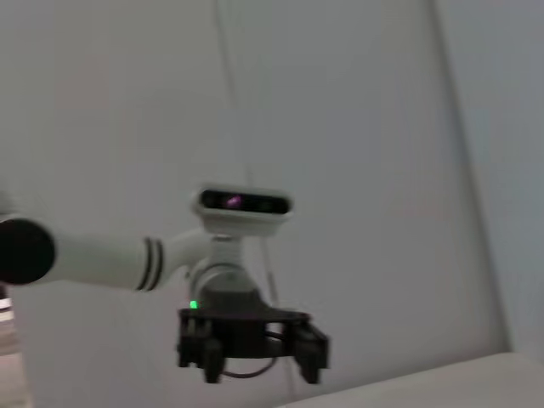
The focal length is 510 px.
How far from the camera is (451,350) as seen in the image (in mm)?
837

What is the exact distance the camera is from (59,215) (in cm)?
72.1

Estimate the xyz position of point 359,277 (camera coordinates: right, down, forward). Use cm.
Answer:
(12.7, 11.3, 80.4)

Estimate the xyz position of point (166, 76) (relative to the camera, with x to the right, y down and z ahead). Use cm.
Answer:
(-15.8, -18.3, 73.1)

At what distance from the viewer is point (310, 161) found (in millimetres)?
777

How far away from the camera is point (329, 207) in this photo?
788 millimetres

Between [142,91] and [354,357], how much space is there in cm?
51.1

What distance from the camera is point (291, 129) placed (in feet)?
2.521

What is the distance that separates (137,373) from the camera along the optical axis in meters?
0.758

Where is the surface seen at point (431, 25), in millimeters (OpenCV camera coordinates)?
(235, -276, 793)

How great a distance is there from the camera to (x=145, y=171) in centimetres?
73.6

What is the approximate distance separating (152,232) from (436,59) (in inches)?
19.80

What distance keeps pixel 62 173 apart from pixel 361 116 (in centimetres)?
44.0

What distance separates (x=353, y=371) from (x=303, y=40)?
0.511 m

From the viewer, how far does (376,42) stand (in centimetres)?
77.6

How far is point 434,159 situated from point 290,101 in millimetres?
247

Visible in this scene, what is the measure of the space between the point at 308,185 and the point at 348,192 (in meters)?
0.063

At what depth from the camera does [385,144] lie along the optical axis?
31.29 inches
